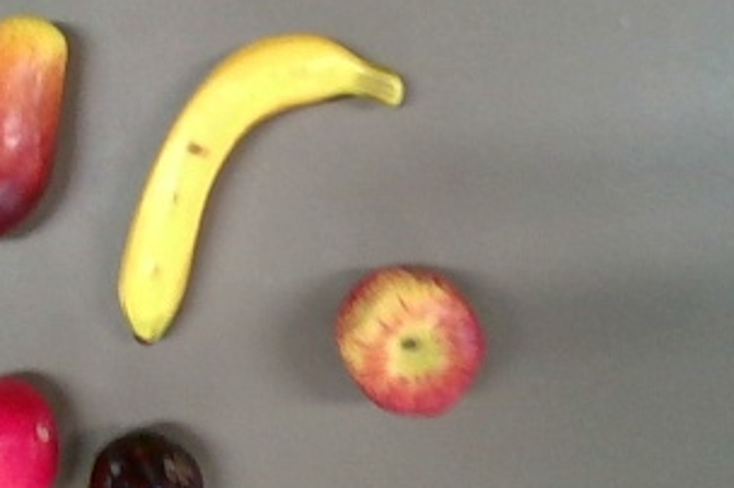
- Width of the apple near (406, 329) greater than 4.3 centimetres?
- yes
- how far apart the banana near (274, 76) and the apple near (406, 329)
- 14 centimetres
